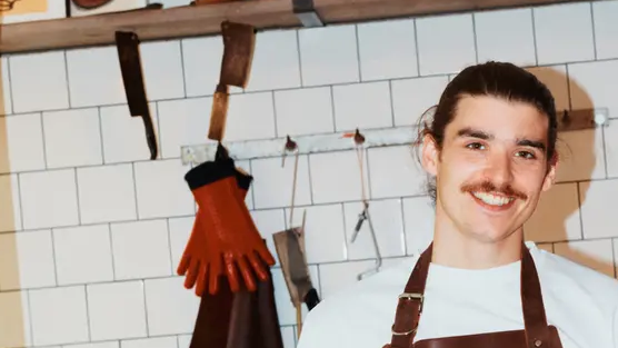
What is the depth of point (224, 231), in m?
3.408
